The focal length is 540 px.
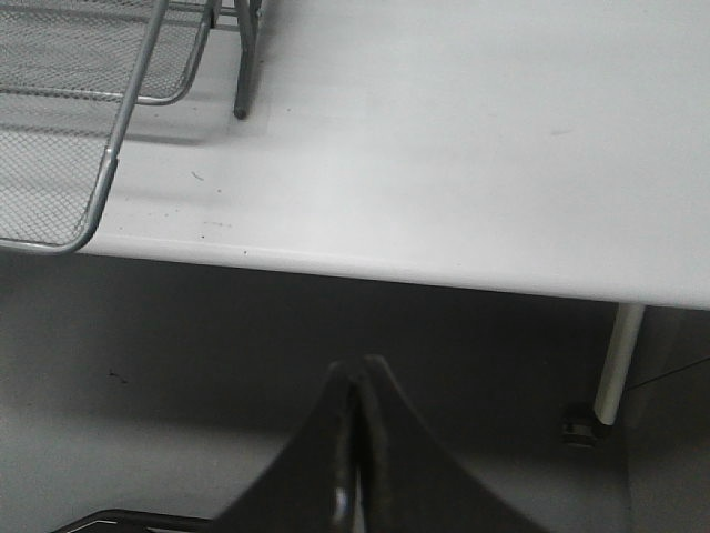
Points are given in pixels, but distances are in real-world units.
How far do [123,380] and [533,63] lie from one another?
962mm

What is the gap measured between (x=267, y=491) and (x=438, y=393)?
3.363 feet

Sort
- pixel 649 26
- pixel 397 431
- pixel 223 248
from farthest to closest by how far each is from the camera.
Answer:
pixel 649 26 → pixel 223 248 → pixel 397 431

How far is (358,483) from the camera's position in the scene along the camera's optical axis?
0.299 feet

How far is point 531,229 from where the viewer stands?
1.259 ft

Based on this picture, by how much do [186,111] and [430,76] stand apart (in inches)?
7.63

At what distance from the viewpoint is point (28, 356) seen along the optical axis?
3.635 ft

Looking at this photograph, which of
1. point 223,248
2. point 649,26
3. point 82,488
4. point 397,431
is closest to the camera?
point 397,431

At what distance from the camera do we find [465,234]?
0.382m

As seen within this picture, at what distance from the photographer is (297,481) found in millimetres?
70

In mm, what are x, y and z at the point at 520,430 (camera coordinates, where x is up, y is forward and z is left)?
(-326, 1015, -312)

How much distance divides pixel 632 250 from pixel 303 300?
80.5cm

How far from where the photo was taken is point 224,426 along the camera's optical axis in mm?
1045

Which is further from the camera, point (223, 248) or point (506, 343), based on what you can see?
point (506, 343)

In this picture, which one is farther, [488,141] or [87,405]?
[87,405]

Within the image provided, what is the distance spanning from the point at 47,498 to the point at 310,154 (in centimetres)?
94.4

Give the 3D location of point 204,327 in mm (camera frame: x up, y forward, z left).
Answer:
(-149, 1114, 299)

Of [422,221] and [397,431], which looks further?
[422,221]

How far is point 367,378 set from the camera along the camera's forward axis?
0.102 meters

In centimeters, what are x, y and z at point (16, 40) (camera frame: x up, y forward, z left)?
(17.3, 44.8, 27.3)

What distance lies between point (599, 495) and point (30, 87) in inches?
40.28

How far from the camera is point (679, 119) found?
42.0cm

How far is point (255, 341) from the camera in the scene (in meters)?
1.099
